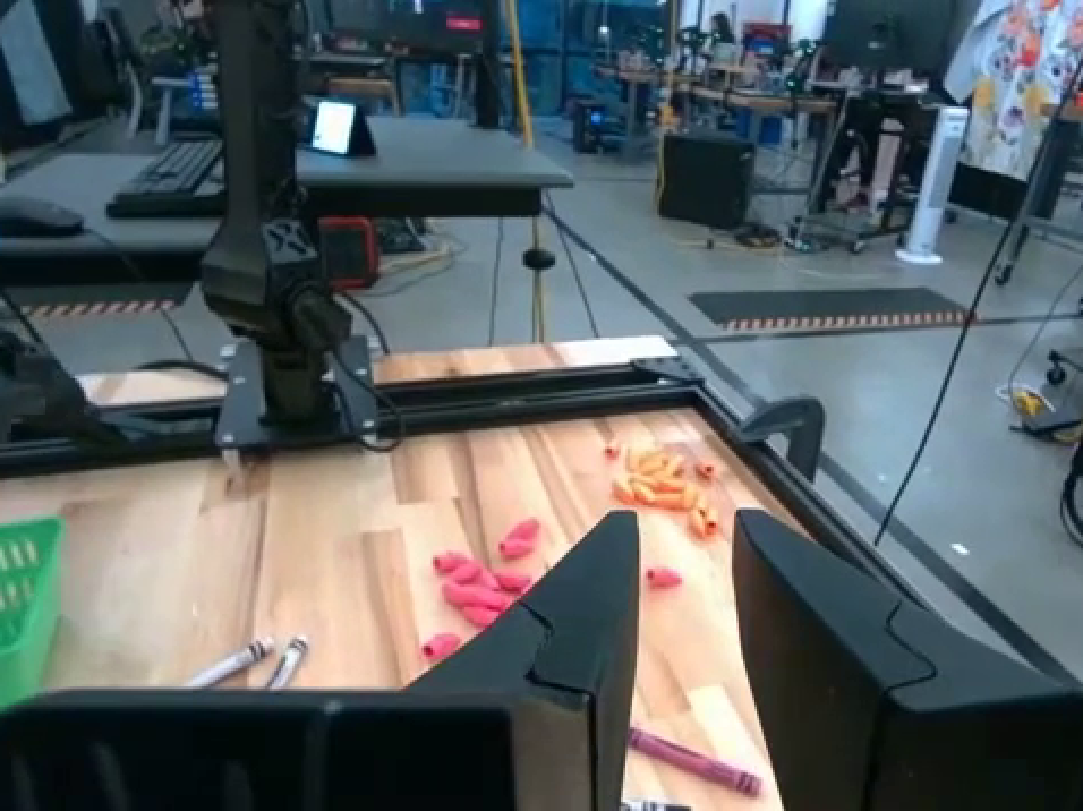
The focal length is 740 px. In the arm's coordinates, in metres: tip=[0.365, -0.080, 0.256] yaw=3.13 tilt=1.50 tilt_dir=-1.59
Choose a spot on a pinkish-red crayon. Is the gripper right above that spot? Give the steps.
Pinkish-red crayon: at (651, 744)
Spot straight below the gripper: below the picture
Offset right in the picture ≈ 0.025 m
Offset up in the picture ≈ 0.184 m
Picture right, in the arm's axes = (cos(yaw), sin(yaw)) = (cos(3.13), sin(3.13)) = (-1.000, 0.012)
Picture up, in the arm's axes = (-sin(yaw), cos(yaw)) = (-0.012, -1.000)
Move = offset right · picture right + offset up · picture up = 0.025 · (-1.000, 0.012) + 0.184 · (-0.012, -1.000) = (-0.027, -0.184) m
Goal = tip + move = (0.365, -0.080) + (-0.027, -0.184) = (0.338, -0.264) m
Length of the move = √((-0.027)² + (-0.184)²) = 0.186 m
Lined up (within 0.02 m)? 0.186 ≥ 0.02, so no
